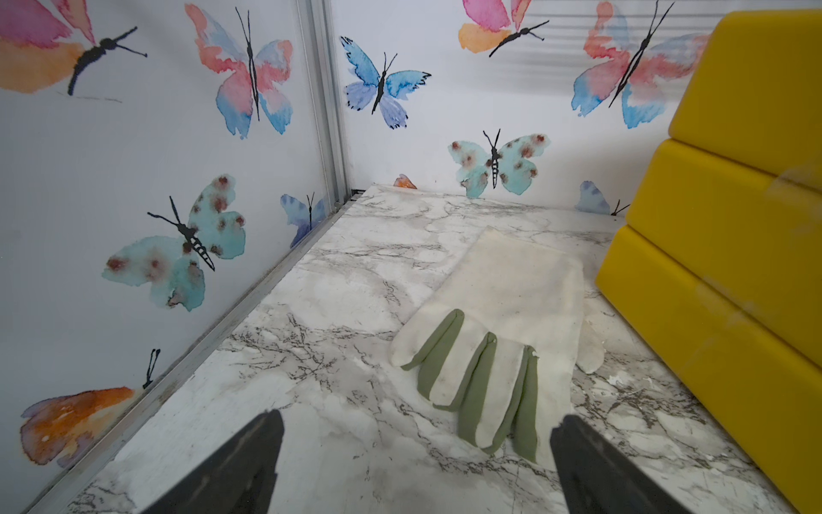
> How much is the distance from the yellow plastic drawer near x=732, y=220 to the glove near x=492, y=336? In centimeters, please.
17.6cm
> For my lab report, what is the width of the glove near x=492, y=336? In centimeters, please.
13.8cm
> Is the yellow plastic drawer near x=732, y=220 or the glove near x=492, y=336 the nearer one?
the yellow plastic drawer
